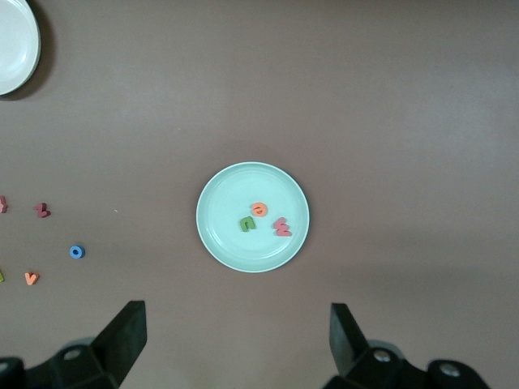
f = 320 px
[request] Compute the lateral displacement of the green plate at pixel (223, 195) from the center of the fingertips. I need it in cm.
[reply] Left 5.4 centimeters.
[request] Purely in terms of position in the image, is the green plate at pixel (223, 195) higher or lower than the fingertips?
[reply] Higher.
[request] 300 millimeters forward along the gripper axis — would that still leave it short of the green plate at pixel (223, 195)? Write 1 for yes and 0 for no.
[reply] 1
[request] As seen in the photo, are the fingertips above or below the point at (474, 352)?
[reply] Above.
